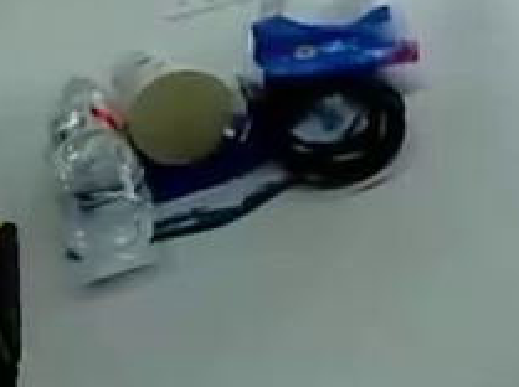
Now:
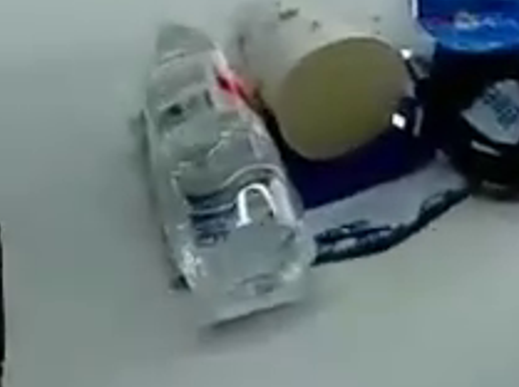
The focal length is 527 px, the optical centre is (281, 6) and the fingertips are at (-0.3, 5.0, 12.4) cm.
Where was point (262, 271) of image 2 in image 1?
[123, 243]
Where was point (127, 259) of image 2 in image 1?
[40, 243]
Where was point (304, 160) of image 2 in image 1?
[159, 165]
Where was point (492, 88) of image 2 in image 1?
[321, 102]
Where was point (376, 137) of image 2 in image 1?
[214, 146]
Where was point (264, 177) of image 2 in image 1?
[126, 178]
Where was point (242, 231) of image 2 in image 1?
[110, 215]
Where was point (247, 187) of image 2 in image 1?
[115, 185]
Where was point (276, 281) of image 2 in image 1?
[134, 249]
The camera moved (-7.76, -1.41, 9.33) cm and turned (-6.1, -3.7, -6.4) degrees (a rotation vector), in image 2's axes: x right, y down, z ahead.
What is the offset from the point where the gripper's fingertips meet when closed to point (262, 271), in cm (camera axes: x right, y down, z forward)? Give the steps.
In image 1: (123, 243)
Lens distortion: too large to triangulate
Depth by eye ~ 19.7 cm
Right of the camera ~ -0.8 cm
Down from the camera ~ 10.9 cm
From the fingertips = (right, down, depth) - fingertips = (-0.8, 10.9, 19.7) - (-0.3, 5.0, 12.4) = (-0.5, 5.9, 7.3) cm
Is that point where the fingertips would close? no
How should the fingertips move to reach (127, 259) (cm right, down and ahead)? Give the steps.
In image 1: (40, 243)
Lens distortion: too large to triangulate
Depth by eye ~ 21.9 cm
Right of the camera ~ -7.2 cm
Down from the camera ~ 11.8 cm
From the fingertips = (right, down, depth) - fingertips = (-7.2, 11.8, 21.9) - (-0.3, 5.0, 12.4) = (-6.9, 6.8, 9.5) cm
Is that point where the fingertips would close? no
